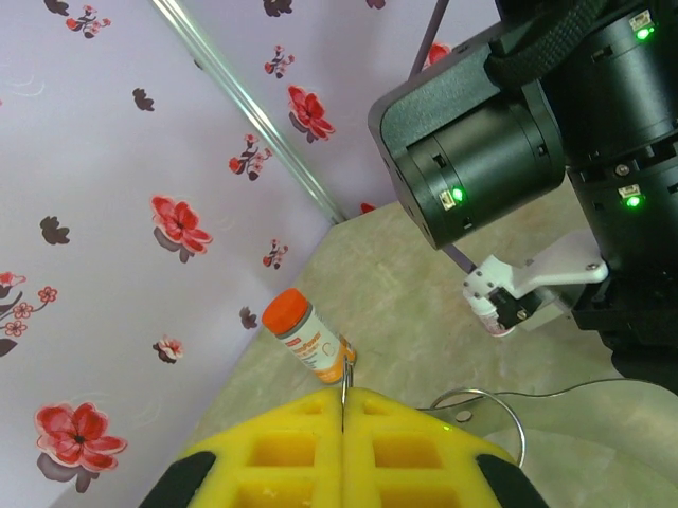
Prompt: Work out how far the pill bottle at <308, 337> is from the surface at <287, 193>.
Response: ~48.8 centimetres

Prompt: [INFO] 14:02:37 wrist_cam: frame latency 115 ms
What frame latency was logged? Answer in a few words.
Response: 115 ms

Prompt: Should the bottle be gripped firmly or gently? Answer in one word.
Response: Gently

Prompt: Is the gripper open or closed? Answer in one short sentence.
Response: The gripper is closed.

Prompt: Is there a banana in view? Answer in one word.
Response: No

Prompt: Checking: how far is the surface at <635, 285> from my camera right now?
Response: ~18.0 centimetres

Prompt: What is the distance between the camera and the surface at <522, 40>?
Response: ~14.3 centimetres

